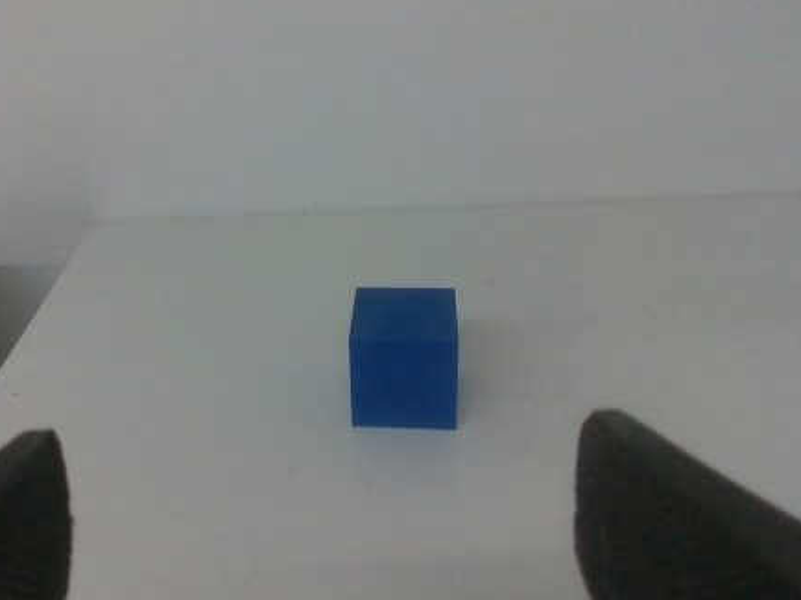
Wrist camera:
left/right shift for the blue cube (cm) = 4.3 to the right
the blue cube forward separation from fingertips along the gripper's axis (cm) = 24.8
